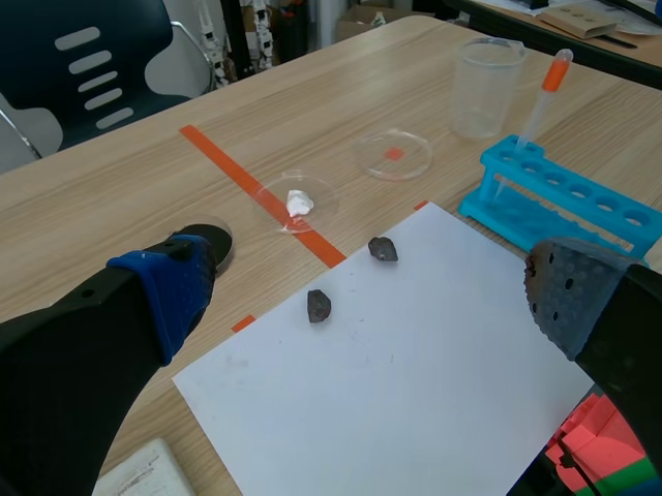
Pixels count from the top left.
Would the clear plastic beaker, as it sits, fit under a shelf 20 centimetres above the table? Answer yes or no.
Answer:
yes
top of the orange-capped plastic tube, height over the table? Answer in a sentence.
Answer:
Measured up from the table, the highest point of the orange-capped plastic tube is at 16.2 centimetres.
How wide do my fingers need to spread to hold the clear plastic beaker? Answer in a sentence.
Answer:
The real width of the clear plastic beaker is roughly 6.7 centimetres.
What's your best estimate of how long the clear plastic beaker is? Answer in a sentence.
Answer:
The estimated length of the clear plastic beaker is 11.4 centimetres.
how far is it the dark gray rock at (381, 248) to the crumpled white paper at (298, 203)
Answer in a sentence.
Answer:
The distance separating the dark gray rock at (381, 248) and the crumpled white paper at (298, 203) is roughly 10.5 centimetres.
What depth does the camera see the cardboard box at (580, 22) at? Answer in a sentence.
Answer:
The camera is separated from the cardboard box at (580, 22) by 69.4 centimetres.
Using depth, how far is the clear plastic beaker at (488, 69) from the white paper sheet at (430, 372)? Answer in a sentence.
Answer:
The vector from the clear plastic beaker at (488, 69) to the white paper sheet at (430, 372) has a length of 33.4 centimetres.
